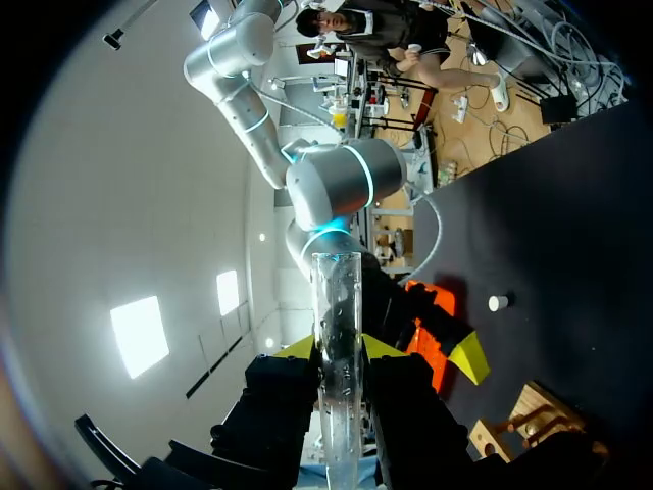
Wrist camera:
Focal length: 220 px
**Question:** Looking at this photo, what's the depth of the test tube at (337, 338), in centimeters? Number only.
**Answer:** 9.6

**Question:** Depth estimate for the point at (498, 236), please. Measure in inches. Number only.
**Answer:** 10.5

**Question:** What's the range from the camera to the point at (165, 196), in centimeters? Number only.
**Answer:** 161.5

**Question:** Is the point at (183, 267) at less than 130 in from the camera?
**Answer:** Yes.

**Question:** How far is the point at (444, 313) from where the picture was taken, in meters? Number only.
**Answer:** 0.170

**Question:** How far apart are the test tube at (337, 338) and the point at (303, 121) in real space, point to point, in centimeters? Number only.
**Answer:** 622.4

